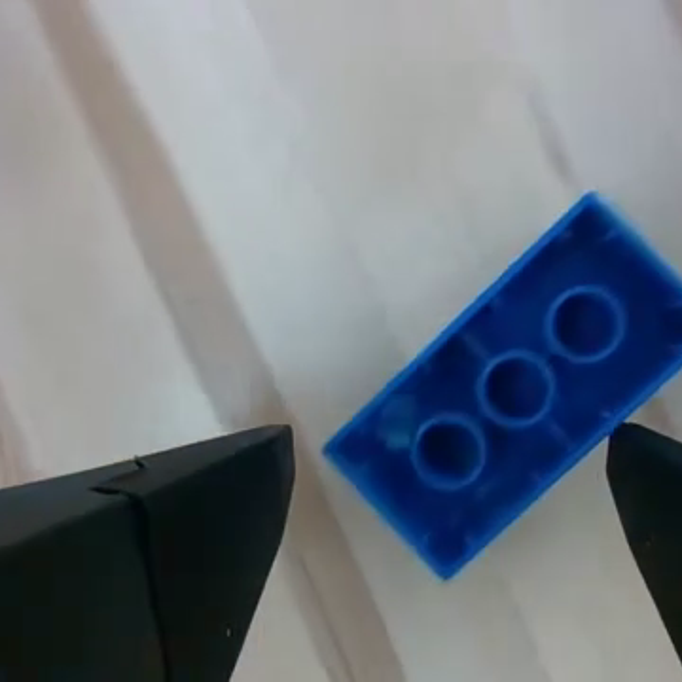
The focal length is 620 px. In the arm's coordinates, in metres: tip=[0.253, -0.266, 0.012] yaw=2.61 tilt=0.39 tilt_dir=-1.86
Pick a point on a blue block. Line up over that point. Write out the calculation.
Blue block: pixel (525, 385)
Going straight down, the gripper lands at: (449, 453)
Error right in the image ≈ 0.013 m
Error up in the image ≈ 0.013 m
Image right, in the arm's axes = (cos(yaw), sin(yaw)) = (cos(2.61), sin(2.61)) = (-0.862, 0.507)
Image up, in the arm's axes = (-sin(yaw), cos(yaw)) = (-0.507, -0.862)
Move = error right · image right + error up · image up = 0.013 · (-0.862, 0.507) + 0.013 · (-0.507, -0.862) = (-0.018, -0.005) m
Target = tip + move = (0.253, -0.266) + (-0.018, -0.005) = (0.235, -0.271) m
Distance to move = √((-0.018)² + (-0.005)²) = 0.019 m
Lined up to begin with (within 0.02 m)? 0.019 < 0.02, so yes
